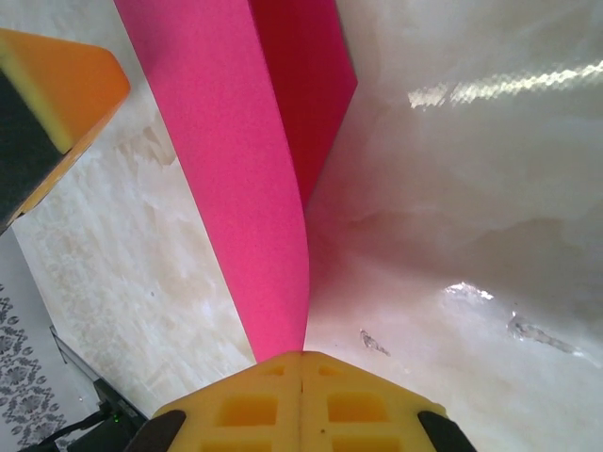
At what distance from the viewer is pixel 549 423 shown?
0.317 feet

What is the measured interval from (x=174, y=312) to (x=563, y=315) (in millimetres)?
208

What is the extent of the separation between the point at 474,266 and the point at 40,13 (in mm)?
271

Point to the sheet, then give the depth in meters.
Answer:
(236,169), 0.137 meters

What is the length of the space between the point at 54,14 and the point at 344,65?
0.200 meters

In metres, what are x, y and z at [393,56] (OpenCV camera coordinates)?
(0.023, -0.043, 0.092)

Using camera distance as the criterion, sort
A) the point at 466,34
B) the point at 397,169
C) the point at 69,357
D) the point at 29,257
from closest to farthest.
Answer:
the point at 466,34
the point at 397,169
the point at 29,257
the point at 69,357

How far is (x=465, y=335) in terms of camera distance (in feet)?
0.343

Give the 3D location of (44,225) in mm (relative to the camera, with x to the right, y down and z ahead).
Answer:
(-270, -5, 386)

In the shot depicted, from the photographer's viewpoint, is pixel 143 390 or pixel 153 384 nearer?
pixel 153 384

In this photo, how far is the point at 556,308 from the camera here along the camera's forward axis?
0.283ft

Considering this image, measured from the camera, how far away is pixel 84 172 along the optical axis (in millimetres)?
258

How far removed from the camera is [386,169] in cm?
10.4

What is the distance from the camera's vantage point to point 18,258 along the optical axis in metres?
0.570

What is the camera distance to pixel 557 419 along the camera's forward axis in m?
0.095

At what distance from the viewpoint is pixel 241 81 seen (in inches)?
4.58

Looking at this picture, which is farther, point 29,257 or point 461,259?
point 29,257

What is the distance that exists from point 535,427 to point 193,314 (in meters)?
0.172
